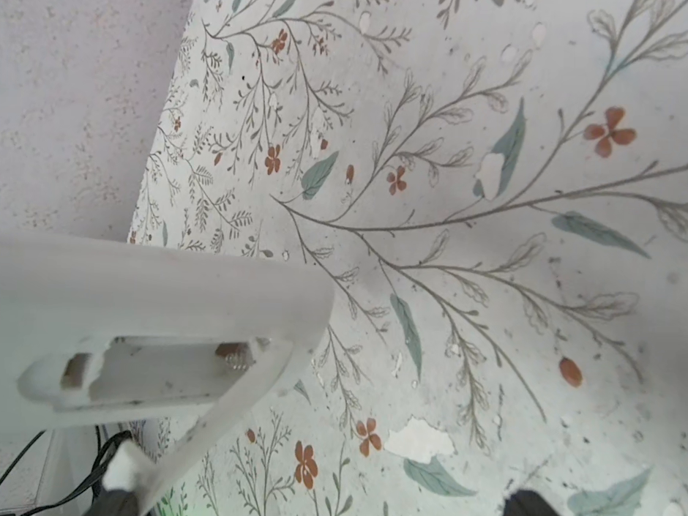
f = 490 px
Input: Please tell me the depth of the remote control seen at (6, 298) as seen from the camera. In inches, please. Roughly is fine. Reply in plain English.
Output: The depth is 4 in.
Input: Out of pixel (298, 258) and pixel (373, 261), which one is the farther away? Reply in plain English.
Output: Pixel (298, 258) is further away.
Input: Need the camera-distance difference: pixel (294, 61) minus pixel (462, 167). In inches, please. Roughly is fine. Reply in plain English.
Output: 4 in, approximately.
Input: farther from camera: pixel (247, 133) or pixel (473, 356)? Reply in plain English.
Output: Pixel (247, 133) sits farther back.
